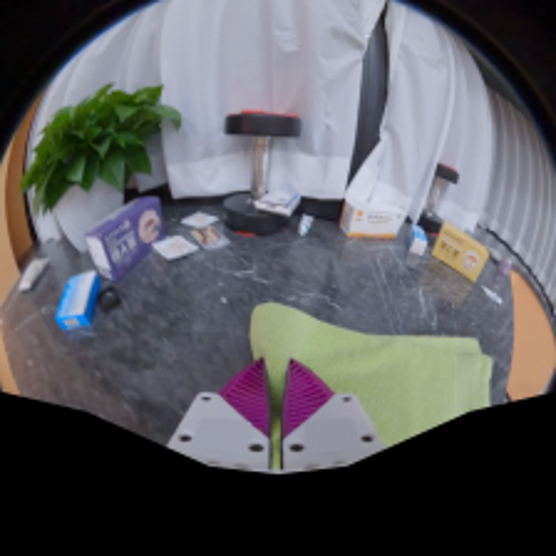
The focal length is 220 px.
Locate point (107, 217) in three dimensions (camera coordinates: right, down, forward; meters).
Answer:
(-0.324, -0.114, 0.304)

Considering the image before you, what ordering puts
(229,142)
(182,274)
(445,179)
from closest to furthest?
(182,274), (229,142), (445,179)

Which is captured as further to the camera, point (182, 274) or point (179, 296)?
point (182, 274)

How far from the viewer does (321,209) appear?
0.55 metres

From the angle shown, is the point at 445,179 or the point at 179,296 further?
the point at 445,179

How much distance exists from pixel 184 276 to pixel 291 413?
0.31 metres

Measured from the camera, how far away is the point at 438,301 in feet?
1.13

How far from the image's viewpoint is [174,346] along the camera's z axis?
237 mm

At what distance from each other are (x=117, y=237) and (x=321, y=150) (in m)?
0.47

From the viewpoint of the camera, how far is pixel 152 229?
385 millimetres

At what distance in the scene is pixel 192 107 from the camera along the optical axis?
0.35m

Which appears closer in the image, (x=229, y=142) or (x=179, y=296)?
(x=179, y=296)

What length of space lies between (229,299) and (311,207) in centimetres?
35.9

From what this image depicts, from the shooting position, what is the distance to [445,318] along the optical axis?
0.31 meters

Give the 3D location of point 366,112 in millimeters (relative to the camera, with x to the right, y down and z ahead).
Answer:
(216, -404, 382)

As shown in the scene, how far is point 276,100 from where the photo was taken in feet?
1.22

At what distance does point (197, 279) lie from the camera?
0.34 meters

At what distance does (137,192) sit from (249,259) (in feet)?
1.73

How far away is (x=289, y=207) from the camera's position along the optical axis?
43.4 cm

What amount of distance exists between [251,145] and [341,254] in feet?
1.15

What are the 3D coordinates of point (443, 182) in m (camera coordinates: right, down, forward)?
(0.654, -0.376, 0.605)

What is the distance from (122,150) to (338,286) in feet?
1.65

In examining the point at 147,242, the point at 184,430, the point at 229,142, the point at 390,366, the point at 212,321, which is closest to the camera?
the point at 184,430
